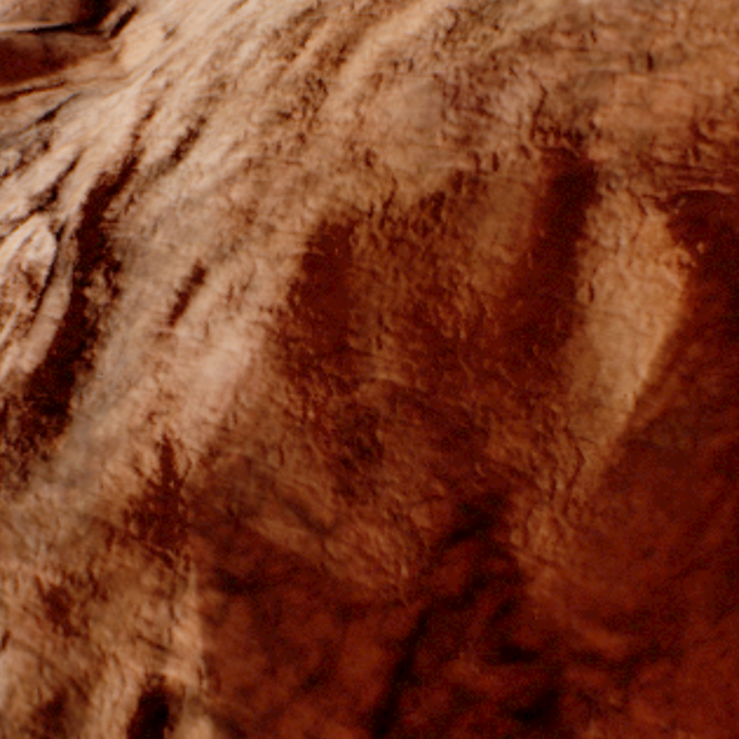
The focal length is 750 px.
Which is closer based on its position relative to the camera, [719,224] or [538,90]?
[719,224]

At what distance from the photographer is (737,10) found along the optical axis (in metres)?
3.74

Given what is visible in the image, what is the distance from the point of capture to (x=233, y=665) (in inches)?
152

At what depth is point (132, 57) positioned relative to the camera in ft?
27.8

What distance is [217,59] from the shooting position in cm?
563

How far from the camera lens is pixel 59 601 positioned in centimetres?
438

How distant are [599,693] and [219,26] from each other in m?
5.54

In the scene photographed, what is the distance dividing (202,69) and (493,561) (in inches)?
162

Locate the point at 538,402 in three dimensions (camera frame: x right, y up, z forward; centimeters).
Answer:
(83, -17, 364)

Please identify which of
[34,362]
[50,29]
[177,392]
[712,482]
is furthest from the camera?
[50,29]

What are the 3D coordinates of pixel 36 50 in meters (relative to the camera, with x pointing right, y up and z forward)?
(-3.66, 3.49, 8.76)

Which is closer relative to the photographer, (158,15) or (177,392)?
(177,392)

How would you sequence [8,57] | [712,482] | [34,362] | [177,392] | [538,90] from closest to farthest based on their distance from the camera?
[712,482], [538,90], [177,392], [34,362], [8,57]

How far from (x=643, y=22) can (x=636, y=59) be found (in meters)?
0.21

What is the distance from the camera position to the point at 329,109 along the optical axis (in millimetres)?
4531

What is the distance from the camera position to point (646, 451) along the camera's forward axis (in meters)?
3.48

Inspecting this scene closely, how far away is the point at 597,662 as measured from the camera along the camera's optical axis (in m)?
3.54

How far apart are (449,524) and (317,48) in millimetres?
3119

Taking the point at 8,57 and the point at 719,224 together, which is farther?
the point at 8,57

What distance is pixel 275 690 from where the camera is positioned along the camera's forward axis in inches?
150

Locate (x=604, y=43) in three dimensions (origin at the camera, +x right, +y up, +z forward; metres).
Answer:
(1.22, 1.66, 3.94)

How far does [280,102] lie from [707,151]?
2.54 m

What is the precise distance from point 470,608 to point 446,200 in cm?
211
